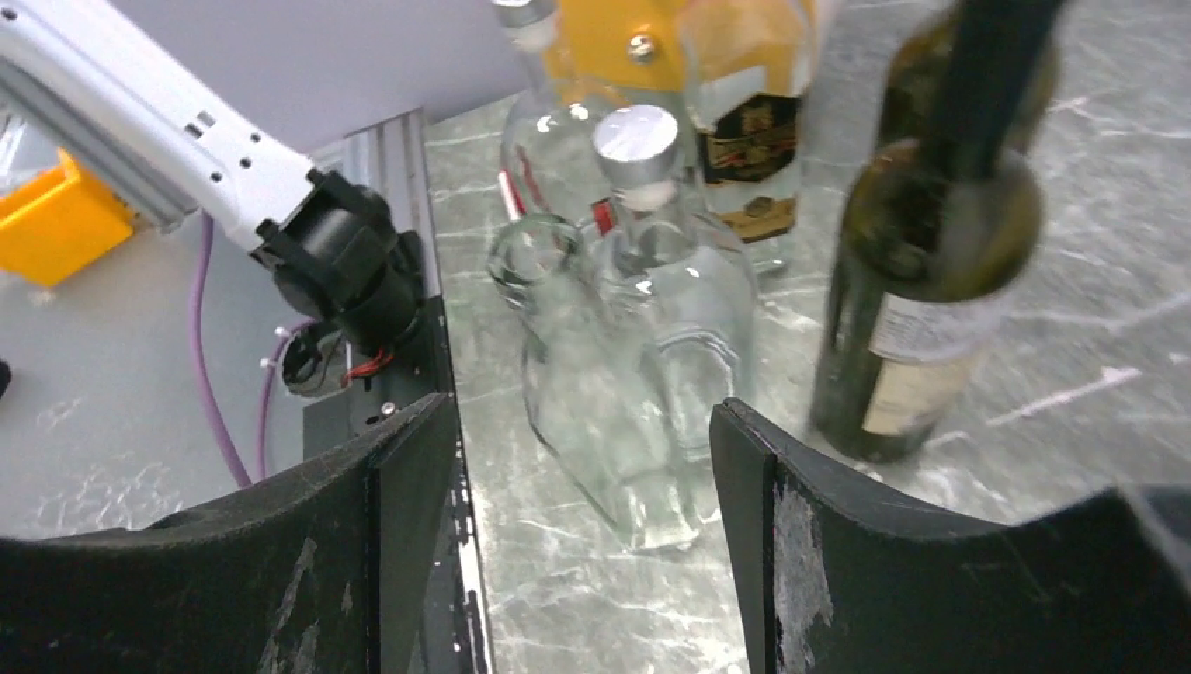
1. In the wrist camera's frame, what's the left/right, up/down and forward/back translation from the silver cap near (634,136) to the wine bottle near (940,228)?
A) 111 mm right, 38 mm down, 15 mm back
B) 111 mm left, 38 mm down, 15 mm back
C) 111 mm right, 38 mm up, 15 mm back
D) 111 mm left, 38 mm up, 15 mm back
A
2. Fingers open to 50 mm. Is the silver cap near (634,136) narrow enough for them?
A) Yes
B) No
A
